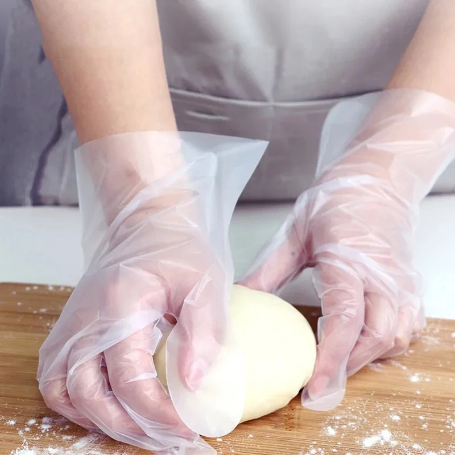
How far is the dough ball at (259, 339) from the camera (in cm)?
62.0
